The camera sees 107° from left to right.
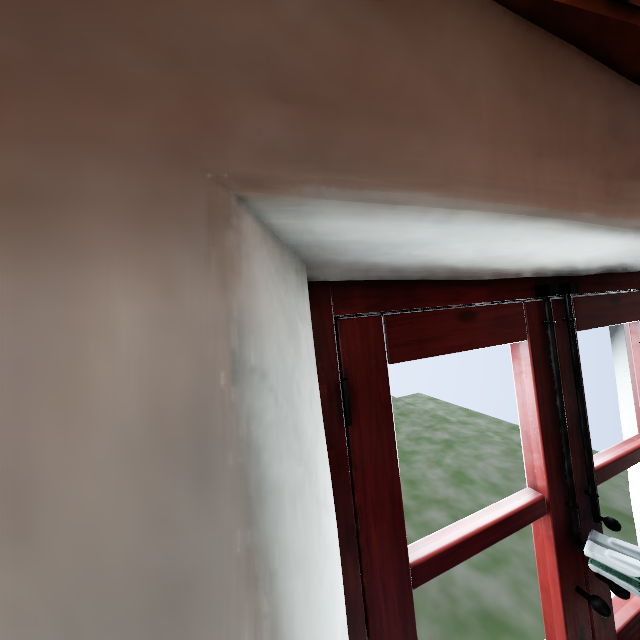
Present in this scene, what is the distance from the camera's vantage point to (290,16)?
0.113 meters

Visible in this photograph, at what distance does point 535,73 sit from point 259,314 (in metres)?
0.265

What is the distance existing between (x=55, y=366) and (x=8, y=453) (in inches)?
1.11

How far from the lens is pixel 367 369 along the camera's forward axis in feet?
1.071

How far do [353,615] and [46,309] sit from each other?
1.500ft

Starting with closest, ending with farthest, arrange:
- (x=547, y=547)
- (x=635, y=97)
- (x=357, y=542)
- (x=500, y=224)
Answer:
(x=500, y=224), (x=635, y=97), (x=357, y=542), (x=547, y=547)

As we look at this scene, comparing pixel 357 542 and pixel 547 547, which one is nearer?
pixel 357 542

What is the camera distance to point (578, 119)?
0.612ft

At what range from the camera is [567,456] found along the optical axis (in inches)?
17.05

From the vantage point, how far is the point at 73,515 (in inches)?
3.04

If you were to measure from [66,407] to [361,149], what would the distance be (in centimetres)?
16.4

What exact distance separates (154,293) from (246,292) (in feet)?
0.115

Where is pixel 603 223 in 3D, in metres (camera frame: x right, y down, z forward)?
(0.240, -0.082, 0.198)

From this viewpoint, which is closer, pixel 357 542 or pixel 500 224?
pixel 500 224

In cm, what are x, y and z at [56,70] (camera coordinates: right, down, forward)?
(-9.4, -8.9, 8.4)

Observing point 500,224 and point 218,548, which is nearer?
point 218,548

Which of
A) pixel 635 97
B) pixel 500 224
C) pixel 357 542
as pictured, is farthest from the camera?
pixel 357 542

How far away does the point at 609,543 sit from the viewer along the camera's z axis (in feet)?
1.321

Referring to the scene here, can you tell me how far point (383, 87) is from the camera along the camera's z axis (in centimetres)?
12.8

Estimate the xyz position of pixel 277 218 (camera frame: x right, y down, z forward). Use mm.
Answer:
(-23, -55, 126)

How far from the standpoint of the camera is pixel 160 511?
0.085 meters

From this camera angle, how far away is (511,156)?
0.518 ft

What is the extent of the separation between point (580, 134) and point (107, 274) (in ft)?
1.077
